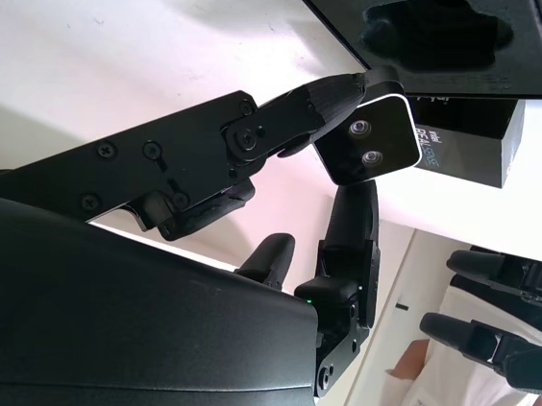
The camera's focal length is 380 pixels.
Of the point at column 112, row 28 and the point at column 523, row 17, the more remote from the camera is the point at column 112, row 28.
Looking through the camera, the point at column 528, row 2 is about 11.4 cm away.
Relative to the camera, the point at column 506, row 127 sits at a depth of 20.6 cm.
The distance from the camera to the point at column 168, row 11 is 33.1 cm.
